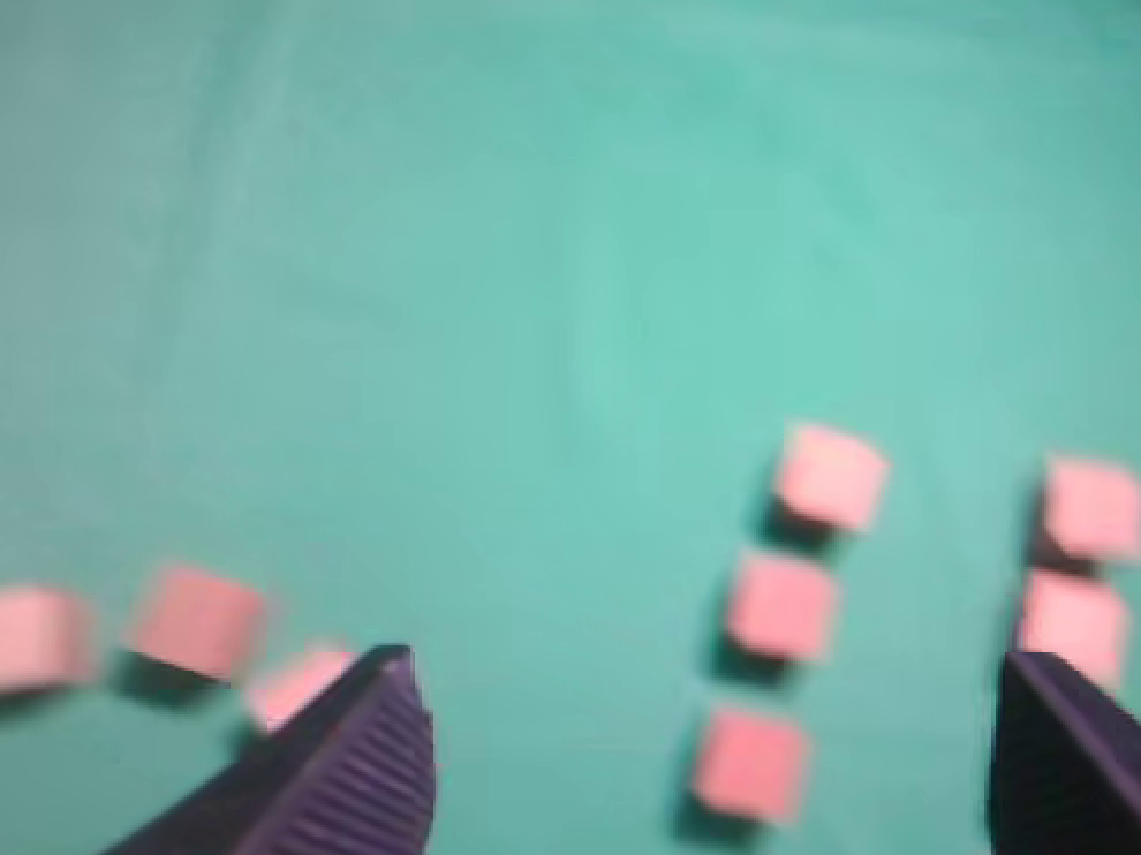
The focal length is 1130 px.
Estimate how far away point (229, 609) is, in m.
0.371
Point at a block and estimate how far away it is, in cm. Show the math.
Location: (31, 632)
Opposite edges: (33, 586), (33, 690)
Apparent size = 690 - 586 = 104 px
Physical size ≈ 3.3 cm
Distance from the camera = focal length * physical size / apparent size = 1130 * 3.3 / 104 = 35.9 cm
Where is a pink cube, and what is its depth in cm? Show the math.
Location: (752, 754)
Opposite edges: (740, 817), (763, 718)
Apparent size = sqrt((763 - 740)^2 + (817 - 718)^2) = 102 px
Physical size ≈ 3.1 cm
Distance from the camera = focal length * physical size / apparent size = 1130 * 3.1 / 102 = 34.3 cm
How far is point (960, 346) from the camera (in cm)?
45.1
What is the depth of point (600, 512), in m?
0.414
